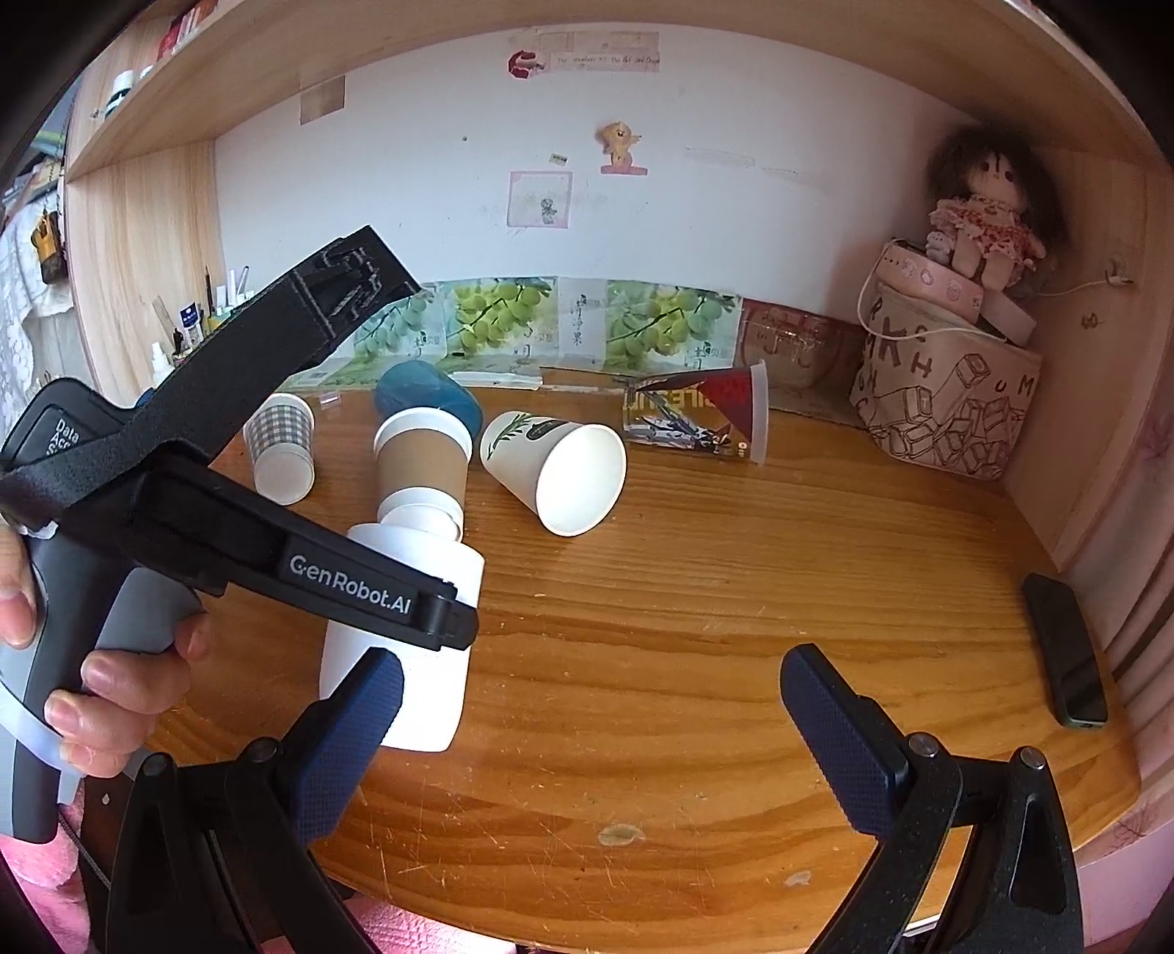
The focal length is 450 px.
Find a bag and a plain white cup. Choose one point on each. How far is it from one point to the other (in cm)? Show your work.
Bag: pixel (943, 402), depth ≈ 34.1 cm
Plain white cup: pixel (564, 468), depth ≈ 26.3 cm
Offset across the image ≈ 37.6 cm
Depth offset = 34.1 − 26.3 = 7.8 cm
Total distance = √(offset across the image² + depth offset²) = √(37.6² + 7.8²) = 38.4 cm
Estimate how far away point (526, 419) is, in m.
0.295
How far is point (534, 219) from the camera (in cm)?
42.9
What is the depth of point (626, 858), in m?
0.148
